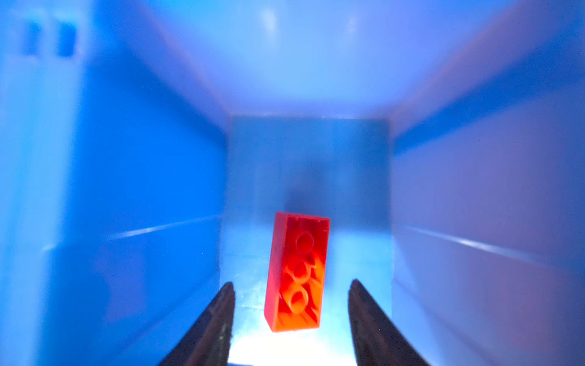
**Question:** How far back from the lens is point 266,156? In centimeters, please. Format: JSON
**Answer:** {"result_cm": 16.1}

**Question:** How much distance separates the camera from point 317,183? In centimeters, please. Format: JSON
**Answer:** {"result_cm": 15.7}

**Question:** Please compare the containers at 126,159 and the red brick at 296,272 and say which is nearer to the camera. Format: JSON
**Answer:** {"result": "containers"}

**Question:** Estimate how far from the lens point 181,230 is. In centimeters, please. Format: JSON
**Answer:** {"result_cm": 11.2}

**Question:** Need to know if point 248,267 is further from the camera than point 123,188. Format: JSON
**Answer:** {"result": true}

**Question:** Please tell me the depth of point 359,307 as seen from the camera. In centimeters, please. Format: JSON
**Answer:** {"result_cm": 7.9}

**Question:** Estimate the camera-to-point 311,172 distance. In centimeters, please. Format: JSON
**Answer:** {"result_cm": 15.8}

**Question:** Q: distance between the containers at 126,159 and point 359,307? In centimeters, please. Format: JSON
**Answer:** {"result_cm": 10.3}

